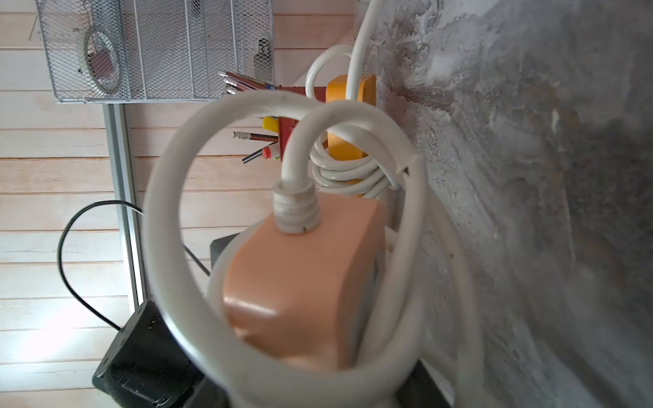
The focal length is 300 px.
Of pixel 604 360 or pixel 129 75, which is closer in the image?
pixel 604 360

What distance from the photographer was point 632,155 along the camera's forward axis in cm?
8.0

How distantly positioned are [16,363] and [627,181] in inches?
40.77

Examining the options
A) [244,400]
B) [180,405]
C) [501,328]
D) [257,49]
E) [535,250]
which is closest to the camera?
[244,400]

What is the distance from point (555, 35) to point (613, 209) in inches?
2.18

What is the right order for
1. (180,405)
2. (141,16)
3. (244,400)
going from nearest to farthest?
(244,400) < (180,405) < (141,16)

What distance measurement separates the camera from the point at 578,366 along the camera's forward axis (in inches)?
4.06

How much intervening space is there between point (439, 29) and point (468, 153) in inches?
3.04

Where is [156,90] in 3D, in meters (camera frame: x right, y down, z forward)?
(-0.298, -0.188, 0.509)

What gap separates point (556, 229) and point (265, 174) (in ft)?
1.744

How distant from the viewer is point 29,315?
65.4 centimetres

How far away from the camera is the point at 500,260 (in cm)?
13.8

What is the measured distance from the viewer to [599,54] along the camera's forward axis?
3.38 inches

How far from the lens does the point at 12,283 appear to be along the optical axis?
2.077 ft

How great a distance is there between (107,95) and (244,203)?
28.2 centimetres

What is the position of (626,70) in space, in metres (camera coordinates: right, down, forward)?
(0.079, -0.033, 0.079)

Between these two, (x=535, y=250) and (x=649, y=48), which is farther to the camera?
(x=535, y=250)

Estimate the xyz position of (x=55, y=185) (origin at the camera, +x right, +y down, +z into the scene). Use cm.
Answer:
(-53.5, -3.6, 57.9)

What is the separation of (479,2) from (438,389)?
0.494ft

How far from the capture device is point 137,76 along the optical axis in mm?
493

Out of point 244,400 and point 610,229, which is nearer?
point 244,400

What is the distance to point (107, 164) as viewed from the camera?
22.44 inches

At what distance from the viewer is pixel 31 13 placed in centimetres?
49.2
